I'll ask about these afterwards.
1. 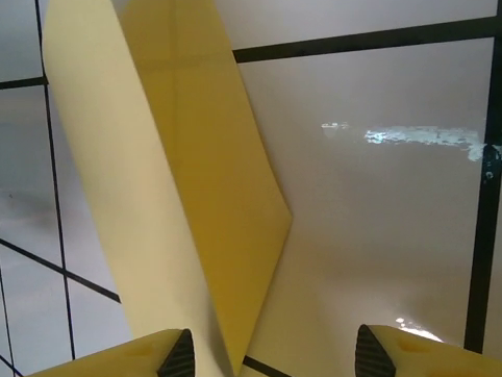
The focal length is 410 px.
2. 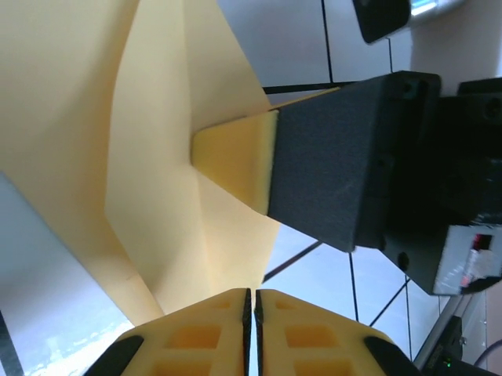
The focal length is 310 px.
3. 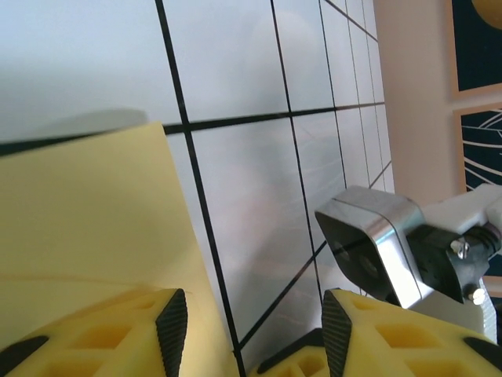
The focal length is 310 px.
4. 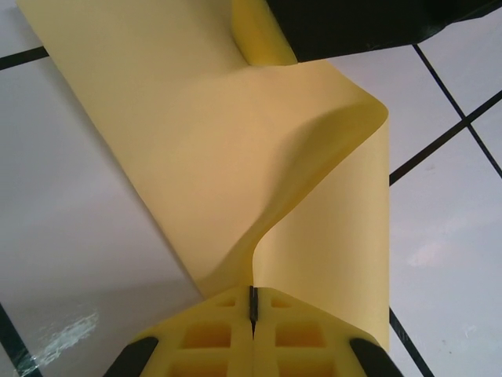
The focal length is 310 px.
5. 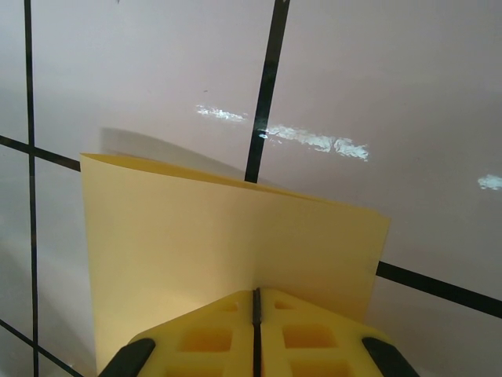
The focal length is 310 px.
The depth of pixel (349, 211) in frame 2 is 104 mm.
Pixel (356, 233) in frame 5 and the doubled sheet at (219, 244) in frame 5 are 38 mm apart.
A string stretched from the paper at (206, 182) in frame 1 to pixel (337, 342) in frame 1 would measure 64 mm.
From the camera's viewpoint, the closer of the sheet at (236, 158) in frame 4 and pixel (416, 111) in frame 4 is the sheet at (236, 158) in frame 4.
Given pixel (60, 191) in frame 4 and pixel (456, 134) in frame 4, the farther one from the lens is pixel (456, 134) in frame 4.
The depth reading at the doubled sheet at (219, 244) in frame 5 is 91 mm.
